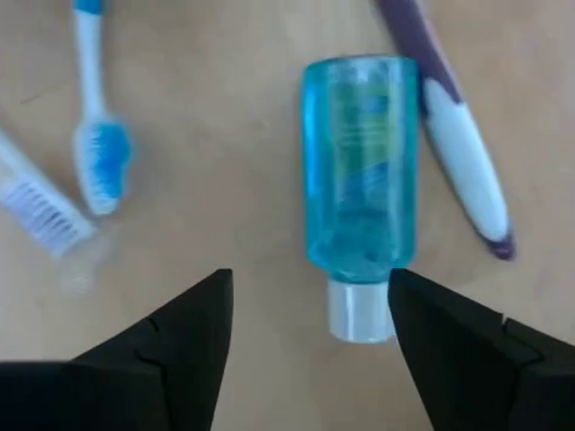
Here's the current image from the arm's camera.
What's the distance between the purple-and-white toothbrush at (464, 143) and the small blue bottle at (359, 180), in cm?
4.1
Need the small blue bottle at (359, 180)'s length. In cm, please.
9.1
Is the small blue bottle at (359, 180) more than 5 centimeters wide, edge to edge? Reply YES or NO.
NO
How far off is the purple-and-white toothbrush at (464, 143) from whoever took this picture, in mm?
128
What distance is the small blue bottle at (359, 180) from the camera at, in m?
0.117
